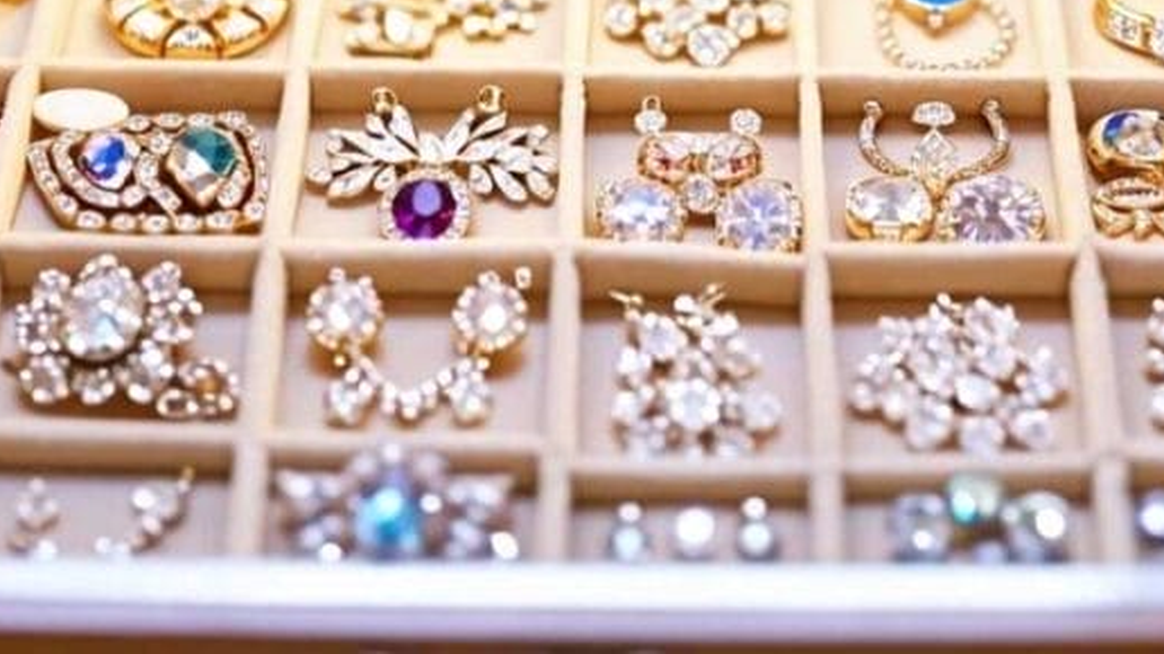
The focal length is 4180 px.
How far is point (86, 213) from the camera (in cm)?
54.5
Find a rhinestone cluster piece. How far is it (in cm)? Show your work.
Pixel: (959, 379)
Edge pixels: (856, 366), (1068, 398)
Size in the image = sqrt((1068 - 856)^2 + (398 - 366)^2) = 214 px
Physical size ≈ 2.7 cm
Depth = focal length * physical size / size in the image = 4180 * 2.7 / 214 = 52.7 cm
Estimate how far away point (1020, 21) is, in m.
0.581
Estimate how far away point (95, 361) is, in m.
0.526
